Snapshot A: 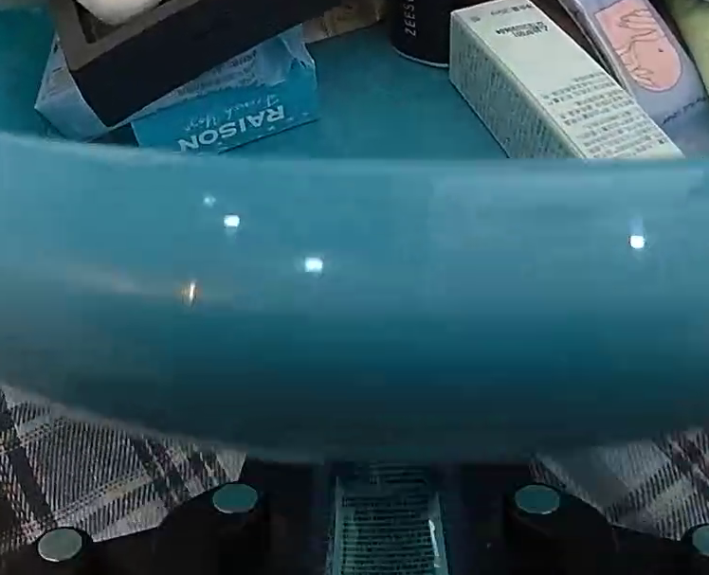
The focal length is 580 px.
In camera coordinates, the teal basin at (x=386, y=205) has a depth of 36mm.
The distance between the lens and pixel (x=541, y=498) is 79mm.
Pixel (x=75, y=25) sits 117mm from the camera.
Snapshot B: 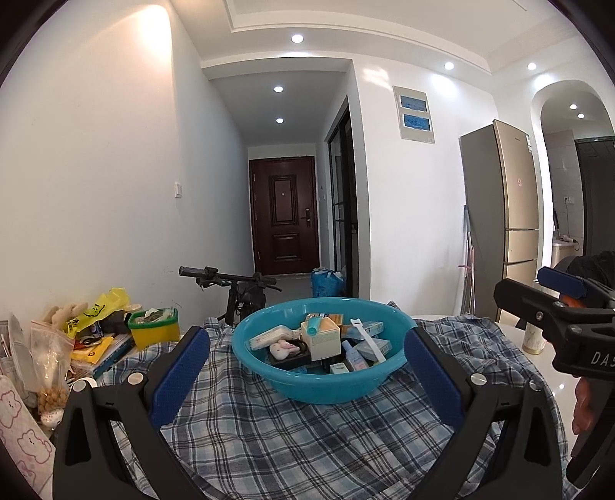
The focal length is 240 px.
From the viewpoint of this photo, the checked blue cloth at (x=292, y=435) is 270mm away.
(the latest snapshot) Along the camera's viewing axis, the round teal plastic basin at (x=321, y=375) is 276mm out.
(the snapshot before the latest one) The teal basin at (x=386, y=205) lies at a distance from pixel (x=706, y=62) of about 167mm.
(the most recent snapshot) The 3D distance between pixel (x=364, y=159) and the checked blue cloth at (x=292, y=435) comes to 1713mm.
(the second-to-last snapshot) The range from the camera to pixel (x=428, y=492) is 107mm.
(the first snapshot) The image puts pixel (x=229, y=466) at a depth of 126mm.
